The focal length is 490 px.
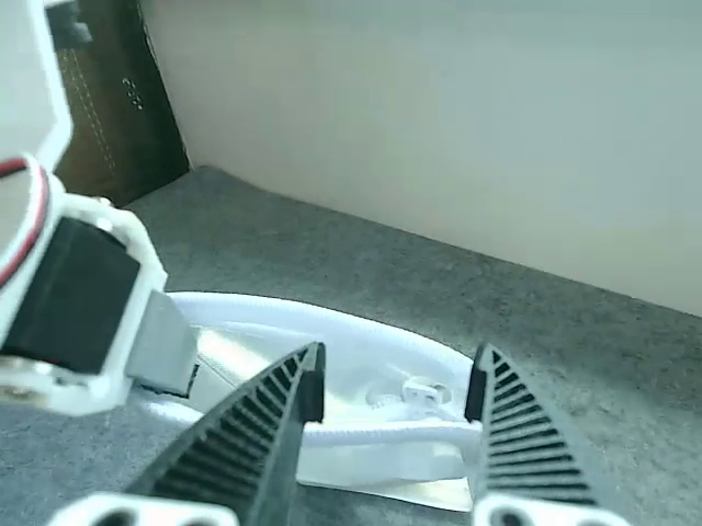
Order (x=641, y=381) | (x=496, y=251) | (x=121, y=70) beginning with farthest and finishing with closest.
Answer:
(x=121, y=70)
(x=496, y=251)
(x=641, y=381)

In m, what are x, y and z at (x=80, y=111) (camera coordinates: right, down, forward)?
(-0.350, -0.189, 0.613)

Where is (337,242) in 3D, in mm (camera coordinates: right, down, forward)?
(-28, -23, 536)

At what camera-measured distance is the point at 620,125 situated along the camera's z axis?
354mm

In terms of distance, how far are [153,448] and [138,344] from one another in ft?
0.835

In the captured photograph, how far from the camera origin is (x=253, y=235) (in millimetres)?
564

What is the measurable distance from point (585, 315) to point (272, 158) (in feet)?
1.295

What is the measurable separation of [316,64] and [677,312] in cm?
39.3

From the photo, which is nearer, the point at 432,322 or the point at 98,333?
the point at 98,333

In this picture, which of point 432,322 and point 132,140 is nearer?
point 432,322

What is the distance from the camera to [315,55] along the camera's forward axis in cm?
48.3

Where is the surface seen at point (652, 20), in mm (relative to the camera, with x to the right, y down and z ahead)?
(179, -151, 306)

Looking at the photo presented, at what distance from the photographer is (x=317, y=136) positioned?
541 mm

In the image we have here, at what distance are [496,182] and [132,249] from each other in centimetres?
36.0

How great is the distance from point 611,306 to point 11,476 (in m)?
0.477

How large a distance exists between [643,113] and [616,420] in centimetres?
21.0

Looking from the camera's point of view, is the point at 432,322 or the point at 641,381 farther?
the point at 432,322

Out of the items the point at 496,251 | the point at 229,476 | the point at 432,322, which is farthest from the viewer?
the point at 496,251

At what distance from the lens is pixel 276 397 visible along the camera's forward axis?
10.6cm

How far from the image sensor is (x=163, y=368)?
155 millimetres

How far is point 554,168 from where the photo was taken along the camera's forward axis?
401mm

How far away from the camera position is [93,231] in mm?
123

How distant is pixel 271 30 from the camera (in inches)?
19.57
